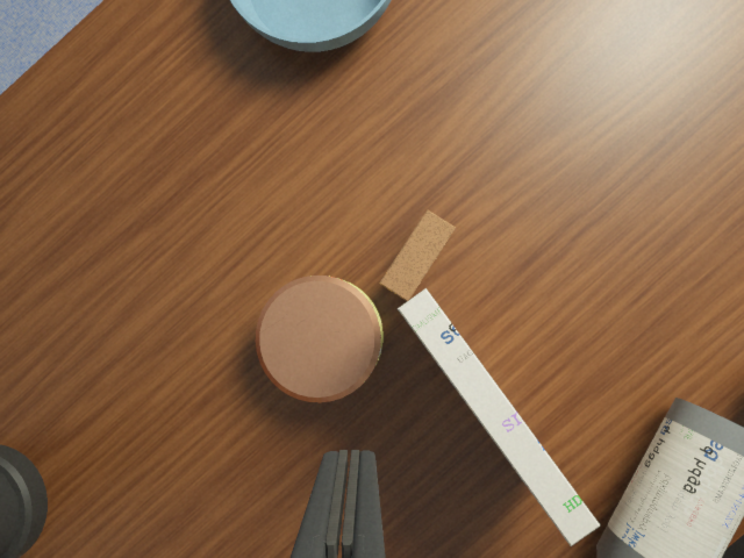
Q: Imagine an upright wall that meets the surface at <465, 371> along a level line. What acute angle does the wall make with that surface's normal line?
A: Approx. 0 deg
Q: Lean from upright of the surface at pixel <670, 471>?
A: Approx. 36 deg
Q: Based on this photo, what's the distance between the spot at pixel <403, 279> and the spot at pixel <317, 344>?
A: Approx. 7.2 cm
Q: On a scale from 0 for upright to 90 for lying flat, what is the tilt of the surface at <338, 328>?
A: Approx. 90 deg
